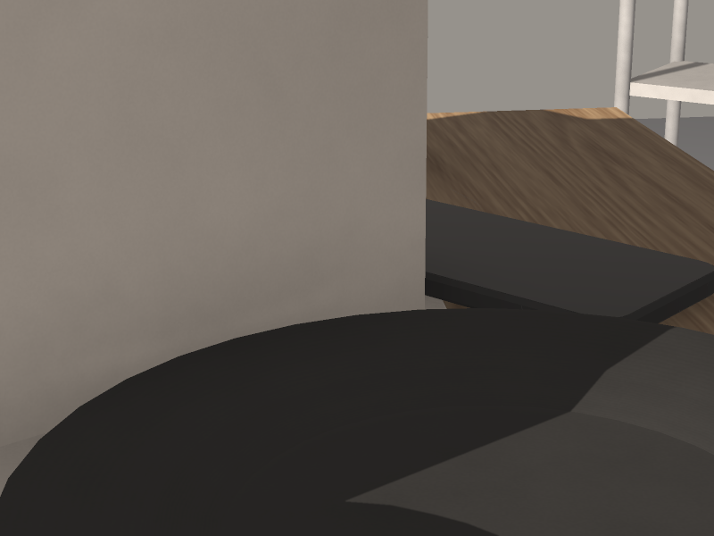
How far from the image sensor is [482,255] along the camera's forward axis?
458 millimetres

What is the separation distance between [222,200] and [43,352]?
64mm

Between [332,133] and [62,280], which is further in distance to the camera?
[332,133]

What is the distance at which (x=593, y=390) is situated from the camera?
0.350 metres

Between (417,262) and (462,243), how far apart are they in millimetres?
59

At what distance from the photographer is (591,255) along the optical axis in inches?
17.96

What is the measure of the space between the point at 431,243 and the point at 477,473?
16.8cm

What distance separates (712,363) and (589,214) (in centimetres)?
18.9

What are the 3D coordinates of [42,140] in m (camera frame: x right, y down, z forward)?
(-0.077, -0.031, 0.323)

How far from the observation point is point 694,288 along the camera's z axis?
0.428m

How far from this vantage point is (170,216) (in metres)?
0.352

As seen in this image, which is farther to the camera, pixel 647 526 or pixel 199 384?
pixel 199 384

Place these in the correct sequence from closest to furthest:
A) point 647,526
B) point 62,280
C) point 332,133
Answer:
1. point 647,526
2. point 62,280
3. point 332,133

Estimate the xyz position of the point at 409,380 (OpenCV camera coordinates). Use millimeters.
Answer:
(14, 30, 356)

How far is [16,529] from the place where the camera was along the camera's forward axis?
270mm

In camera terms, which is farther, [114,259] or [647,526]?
[114,259]

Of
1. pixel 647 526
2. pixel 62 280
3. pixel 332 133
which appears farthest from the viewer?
pixel 332 133

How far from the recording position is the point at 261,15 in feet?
1.165

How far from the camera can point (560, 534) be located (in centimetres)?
28.5

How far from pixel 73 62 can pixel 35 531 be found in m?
0.118

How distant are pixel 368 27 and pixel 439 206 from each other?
147 millimetres

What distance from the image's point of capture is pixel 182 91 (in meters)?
0.345

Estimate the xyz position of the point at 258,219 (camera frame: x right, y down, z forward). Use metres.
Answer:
(-0.028, -0.014, 0.371)
